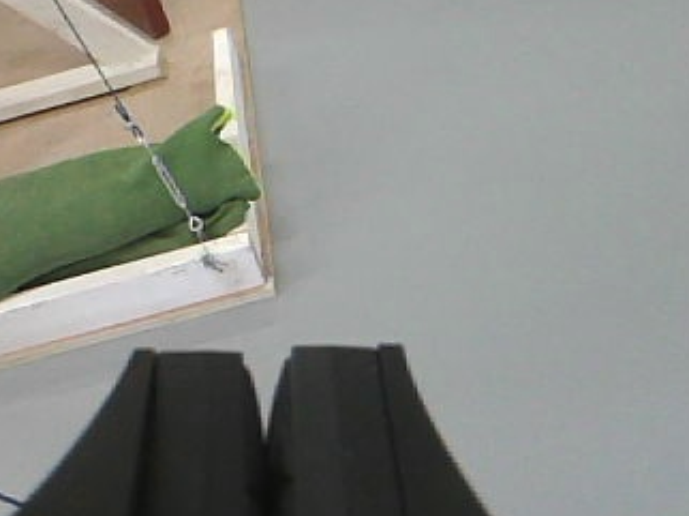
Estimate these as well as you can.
Q1. Can you tell if the spot at (238, 18) is more than 2.8 metres away from the camera? Write 1 for yes and 0 for no.
A1. 0

Q2. What distance separates the spot at (238, 18) from the spot at (71, 86) (m)? No need to be exact. Number only.
A2. 0.4

Q3. What's the camera depth reading for the spot at (529, 375) (m)? No need to be exact. Number only.
A3. 1.3

